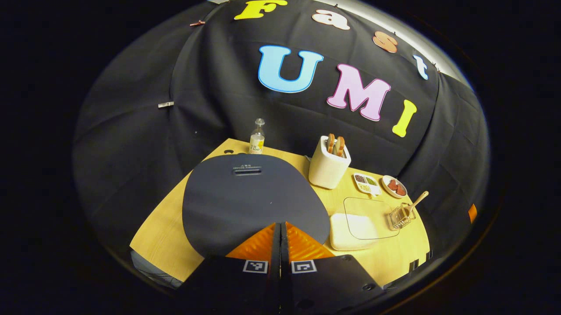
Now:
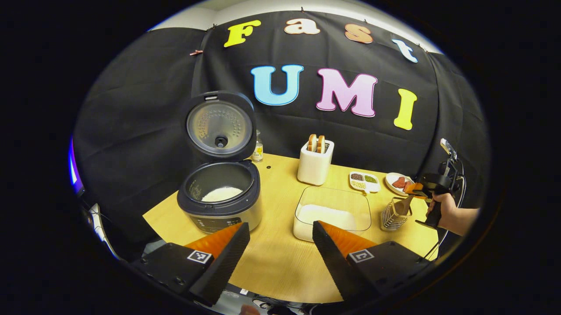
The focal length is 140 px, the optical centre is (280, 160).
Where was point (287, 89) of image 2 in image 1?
[300, 76]
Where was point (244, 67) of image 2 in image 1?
[253, 43]
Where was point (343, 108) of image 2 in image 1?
[353, 108]
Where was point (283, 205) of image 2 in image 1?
hidden
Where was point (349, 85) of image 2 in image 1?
[364, 86]
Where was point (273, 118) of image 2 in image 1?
[275, 106]
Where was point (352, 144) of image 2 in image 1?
[351, 144]
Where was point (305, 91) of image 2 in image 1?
[318, 83]
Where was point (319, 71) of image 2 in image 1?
[339, 65]
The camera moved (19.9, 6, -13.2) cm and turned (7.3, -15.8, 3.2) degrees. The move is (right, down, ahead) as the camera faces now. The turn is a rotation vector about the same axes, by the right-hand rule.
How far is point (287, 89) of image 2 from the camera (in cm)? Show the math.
Match in image 1: (300, 76)
Lens distortion: too large to triangulate
Estimated depth ≈ 73.8 cm
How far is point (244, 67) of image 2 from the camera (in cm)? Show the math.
Match in image 1: (253, 43)
Lens distortion: too large to triangulate
Estimated depth ≈ 74.3 cm
